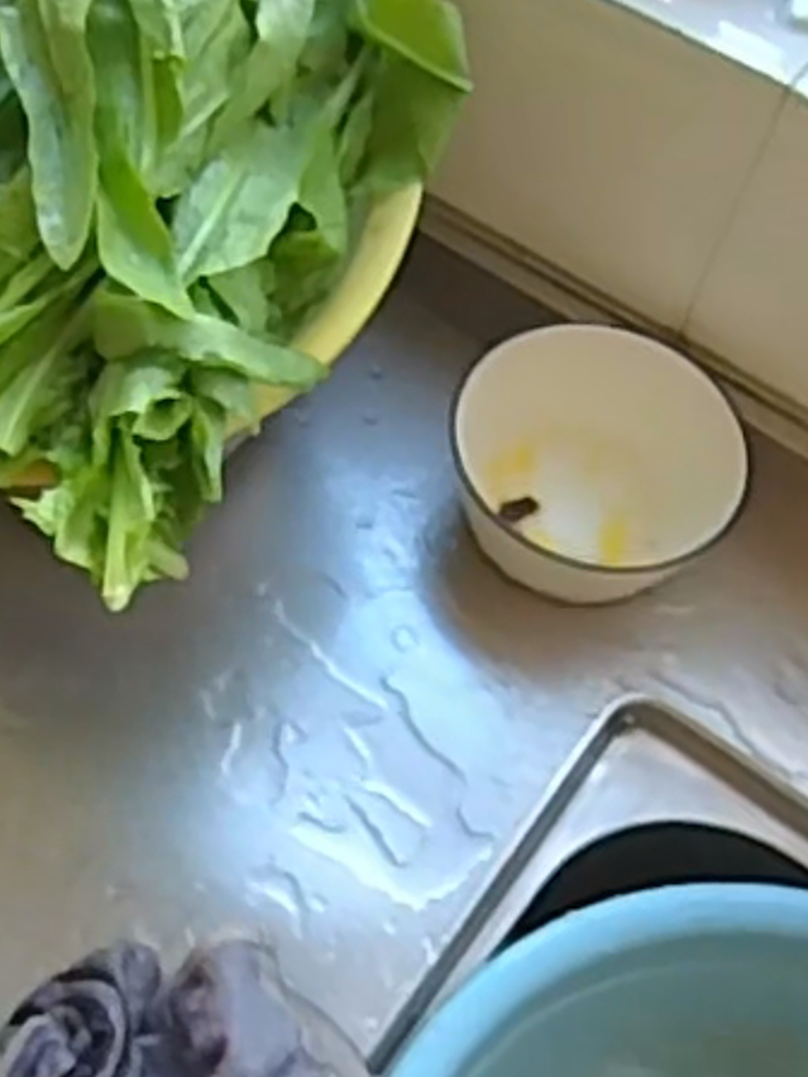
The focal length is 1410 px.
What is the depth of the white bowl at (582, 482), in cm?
64.8
